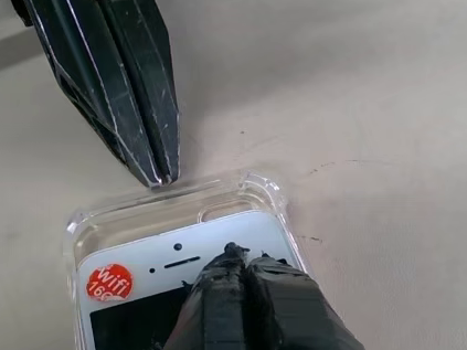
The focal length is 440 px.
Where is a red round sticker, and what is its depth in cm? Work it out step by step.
Position in the image: (109, 283)
Opposite edges: (87, 282), (133, 282)
Apparent size = 133 - 87 = 46 px
Actual size ≈ 1.0 cm
Depth = focal length × actual size / apparent size = 440 × 1.0 / 46 = 9.6 cm
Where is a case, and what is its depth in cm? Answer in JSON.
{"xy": [139, 216], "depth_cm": 11.6}
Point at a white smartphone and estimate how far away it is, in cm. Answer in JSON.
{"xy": [134, 294], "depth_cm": 10.0}
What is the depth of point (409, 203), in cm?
11.5
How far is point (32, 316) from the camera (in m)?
0.106
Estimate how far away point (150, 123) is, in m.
0.107
